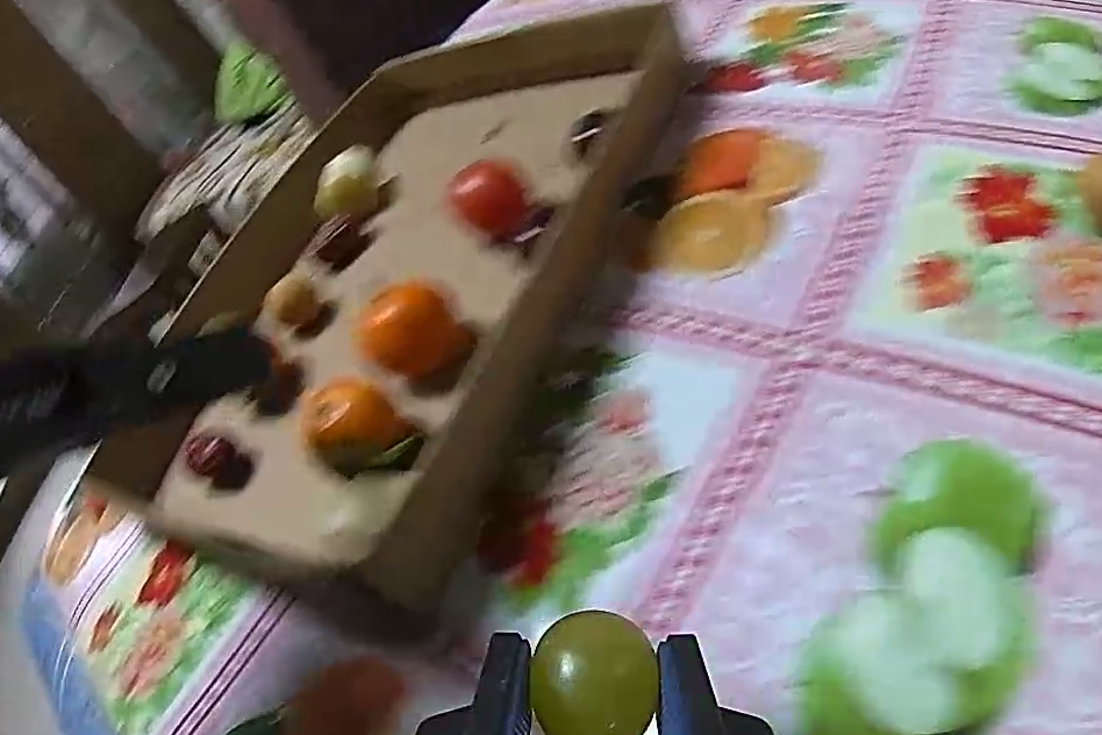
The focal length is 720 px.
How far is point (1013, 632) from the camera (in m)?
0.134
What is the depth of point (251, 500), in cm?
25.8
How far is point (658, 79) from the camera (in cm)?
27.2
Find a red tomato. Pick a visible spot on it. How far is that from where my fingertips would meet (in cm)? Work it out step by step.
Where the fingertips would meet: at (593, 669), depth: about 12.9 cm
Red tomato: at (487, 193), depth: about 26.0 cm
Ahead = object depth - fingertip depth = 26.0 - 12.9 = 13.1 cm
Right of the fingertips: about -4.0 cm
Down from the fingertips: about -14.4 cm
Straight-line distance = sqrt(ahead^2 + right^2 + down^2) = sqrt(13.1^2 + (-4.0)^2 + (-14.4)^2) = 19.9 cm
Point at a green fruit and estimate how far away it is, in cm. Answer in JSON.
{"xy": [591, 665], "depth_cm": 11.3}
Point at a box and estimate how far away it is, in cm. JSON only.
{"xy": [513, 93], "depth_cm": 35.9}
